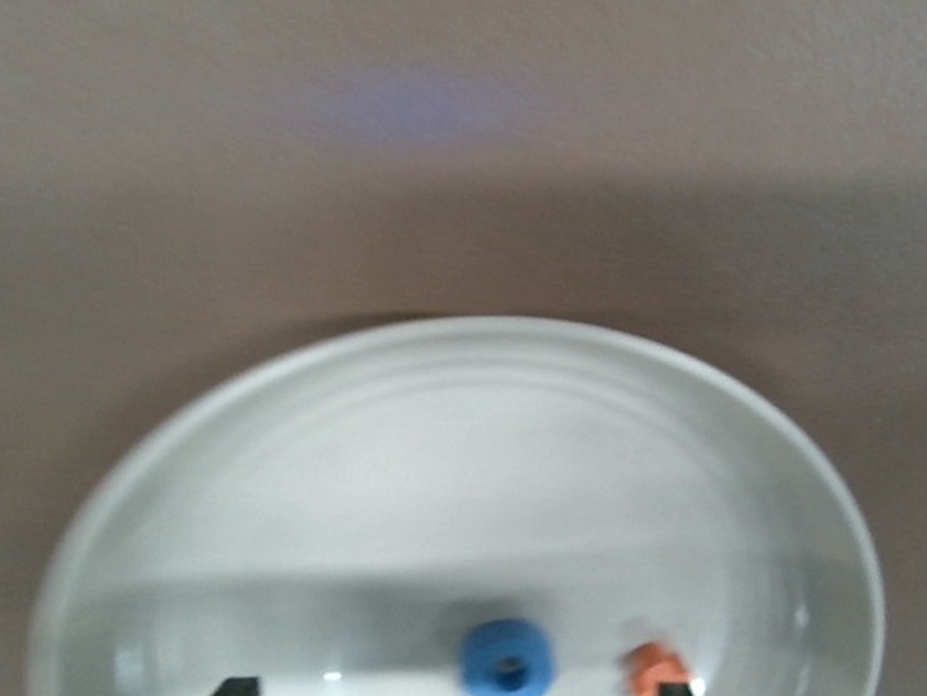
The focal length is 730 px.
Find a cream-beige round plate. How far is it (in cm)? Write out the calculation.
Pixel: (471, 456)
Endpoints: (38, 602), (882, 602)
Size in pixels = 882 - 38 = 844 px
Physical size ≈ 18.4 cm
Depth = focal length · physical size / size in pixels = 730 · 18.4 / 844 = 15.9 cm
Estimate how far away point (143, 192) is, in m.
0.14
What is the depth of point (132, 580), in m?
0.16
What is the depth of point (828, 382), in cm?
17.6
